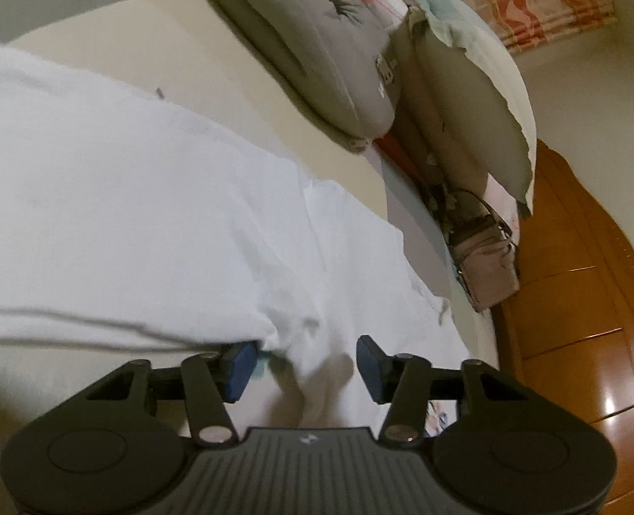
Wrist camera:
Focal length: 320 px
(1) From where this photo was taken, how far away is the point at (x=145, y=299)? No need to be exact.
Solution: roughly 110 millimeters
(2) What's the camera depth reading for the point at (x=194, y=408)? No need to be exact.
Solution: roughly 72 millimeters
(3) Does the gap between the lens and the point at (x=421, y=108) exceed 300 millimeters? (Y/N)
Solution: Y
(4) In this image, is the point at (x=155, y=335) over 230 millimeters away from the camera? (Y/N)
Solution: N
(5) Distance of the point at (x=387, y=344) from the lens? No need to be exact.
Solution: roughly 259 millimeters
